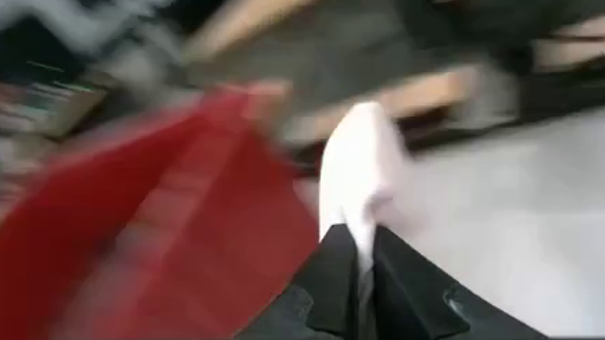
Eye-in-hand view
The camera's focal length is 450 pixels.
Input: What distance is the spot at 235,115 from the camera at in cm?
Output: Looks like 44.3 centimeters.
Input: Which of these is closer to the viewer: the spot at 264,28 or the spot at 471,264?
Output: The spot at 471,264 is in front.
Input: From the camera, how far is the spot at 172,229 in cm?
Output: Its depth is about 34.7 centimeters.
Input: Depth order question: does the spot at 497,303 come after the spot at 532,103 going away from the camera? (Y/N)
Output: N.
Input: Please verify whether the lens is less than 40 centimeters from the spot at 186,153. (Y/N)
Output: N.
Input: What is the distance between the spot at 172,229 and the spot at 186,153, measured point to point in cm?
Output: ~17.6 centimeters
Input: What's the distance between the spot at 235,115 and the spot at 497,303 in cm?
Output: Looks like 29.0 centimeters.
Input: Can you estimate how far the spot at 532,103 is from the spot at 471,264 in cm?
Output: Roughly 20.9 centimeters.
